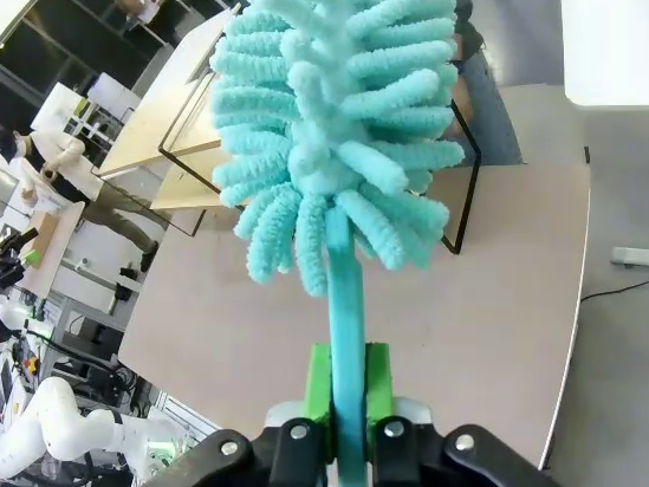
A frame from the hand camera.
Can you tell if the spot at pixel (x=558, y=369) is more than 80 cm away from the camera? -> no
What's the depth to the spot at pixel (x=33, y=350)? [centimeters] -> The spot at pixel (x=33, y=350) has a depth from the camera of 201.0 cm.
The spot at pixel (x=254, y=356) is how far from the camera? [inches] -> In this image, the depth of the spot at pixel (x=254, y=356) is roughly 33.4 in.
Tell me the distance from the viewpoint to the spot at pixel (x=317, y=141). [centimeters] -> The spot at pixel (x=317, y=141) lies at roughly 10.1 cm from the camera.
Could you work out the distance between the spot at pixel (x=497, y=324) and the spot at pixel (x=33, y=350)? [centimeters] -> In the real scene, the spot at pixel (x=497, y=324) and the spot at pixel (x=33, y=350) are separated by 245.2 cm, point to point.
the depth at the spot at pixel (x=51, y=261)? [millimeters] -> The estimated depth of the spot at pixel (x=51, y=261) from the camera is 2168 mm.
